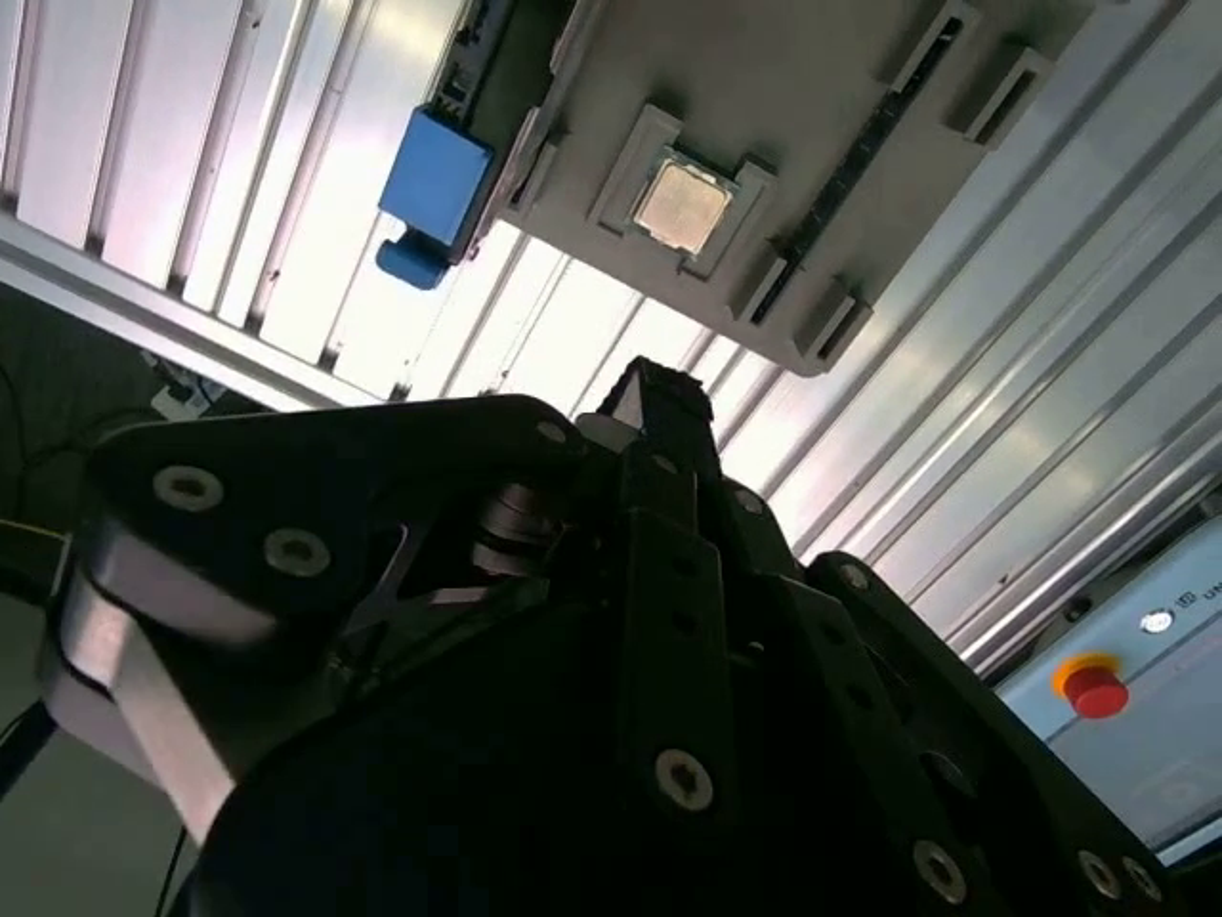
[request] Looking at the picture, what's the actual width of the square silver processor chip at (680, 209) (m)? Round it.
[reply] About 0.03m.
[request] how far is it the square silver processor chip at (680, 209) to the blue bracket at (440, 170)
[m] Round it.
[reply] About 0.16m.
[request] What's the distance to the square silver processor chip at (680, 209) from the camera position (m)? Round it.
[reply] About 0.32m.
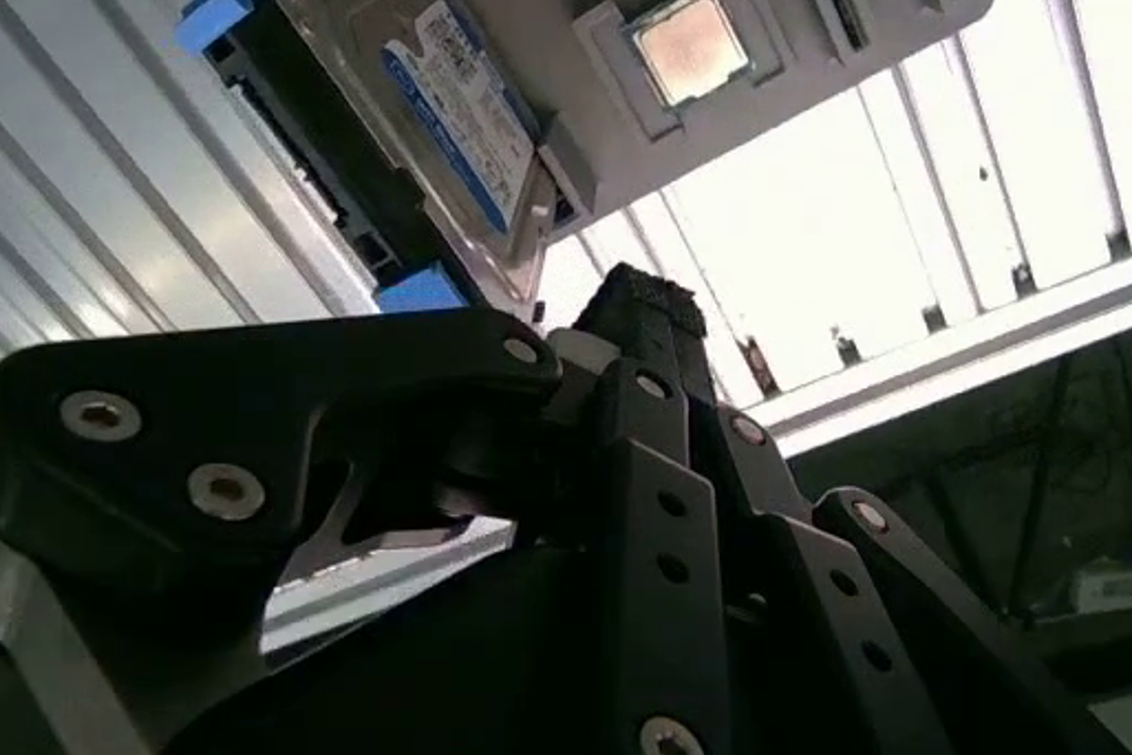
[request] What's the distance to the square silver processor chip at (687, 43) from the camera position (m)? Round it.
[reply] About 0.31m.
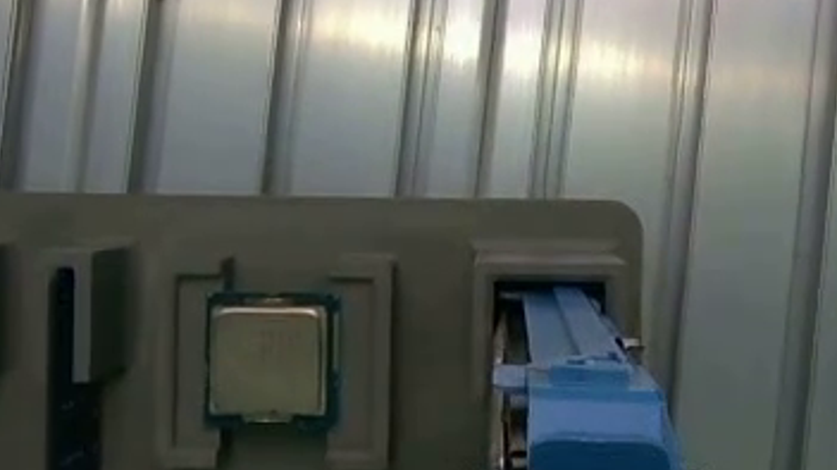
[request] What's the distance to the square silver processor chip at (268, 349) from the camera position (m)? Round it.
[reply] About 0.26m.
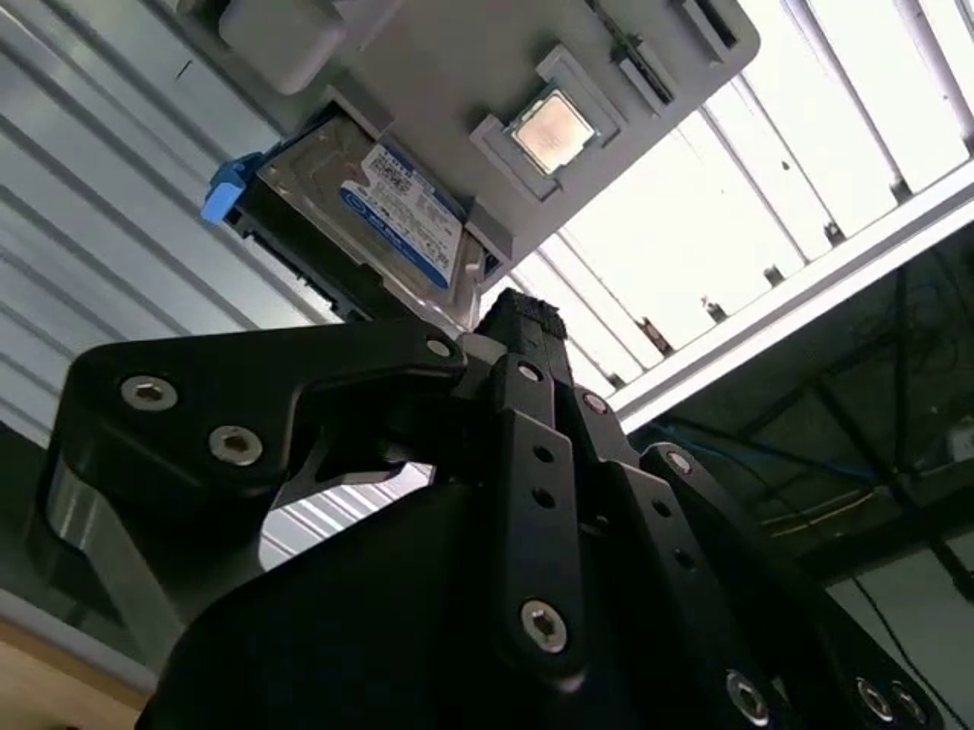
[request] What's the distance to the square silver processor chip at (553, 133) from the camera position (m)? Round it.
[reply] About 0.31m.
